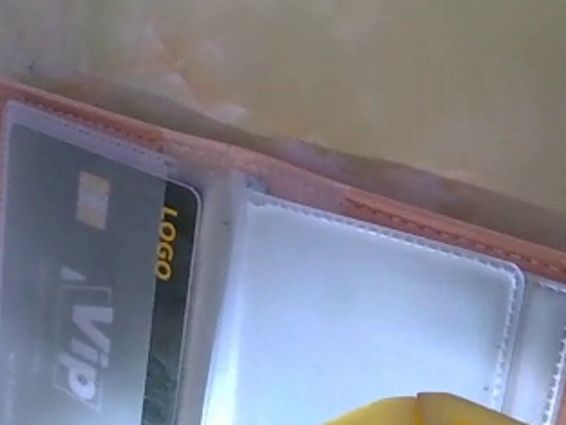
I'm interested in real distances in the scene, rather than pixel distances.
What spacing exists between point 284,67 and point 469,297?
0.06 m

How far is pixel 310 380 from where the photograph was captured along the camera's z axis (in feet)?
0.46

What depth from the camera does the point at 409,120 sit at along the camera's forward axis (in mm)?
121

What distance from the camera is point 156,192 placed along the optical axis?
5.71 inches

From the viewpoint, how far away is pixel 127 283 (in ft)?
0.51

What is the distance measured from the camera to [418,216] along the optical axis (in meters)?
0.12

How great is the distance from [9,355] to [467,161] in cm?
12.4

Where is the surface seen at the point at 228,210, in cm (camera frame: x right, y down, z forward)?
(-1.0, -0.1, 14.1)

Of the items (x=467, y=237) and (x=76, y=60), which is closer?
(x=467, y=237)

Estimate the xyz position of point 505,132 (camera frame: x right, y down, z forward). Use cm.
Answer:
(3.7, -1.3, 11.2)

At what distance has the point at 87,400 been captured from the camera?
17.0 centimetres

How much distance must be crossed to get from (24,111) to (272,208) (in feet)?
0.20

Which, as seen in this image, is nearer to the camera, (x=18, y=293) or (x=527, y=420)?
(x=527, y=420)

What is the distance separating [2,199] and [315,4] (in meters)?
0.09

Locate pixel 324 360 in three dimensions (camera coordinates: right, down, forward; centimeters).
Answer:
(0.8, 2.8, 13.7)

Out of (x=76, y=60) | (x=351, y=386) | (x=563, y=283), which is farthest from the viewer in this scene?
(x=76, y=60)

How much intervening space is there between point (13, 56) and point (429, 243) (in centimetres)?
11.1

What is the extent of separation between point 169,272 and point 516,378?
0.232 ft

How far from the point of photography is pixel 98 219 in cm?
15.6

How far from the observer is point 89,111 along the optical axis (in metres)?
0.16

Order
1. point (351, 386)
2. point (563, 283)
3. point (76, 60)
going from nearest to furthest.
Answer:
point (563, 283)
point (351, 386)
point (76, 60)

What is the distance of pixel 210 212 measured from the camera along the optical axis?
14.2 centimetres
